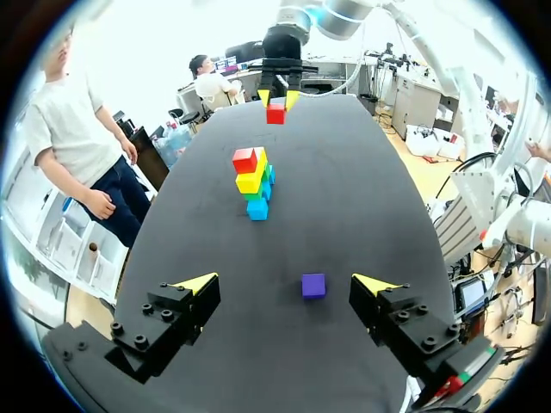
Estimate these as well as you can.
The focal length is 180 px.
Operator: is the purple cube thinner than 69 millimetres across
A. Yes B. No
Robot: A
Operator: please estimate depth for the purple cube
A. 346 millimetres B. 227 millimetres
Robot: B
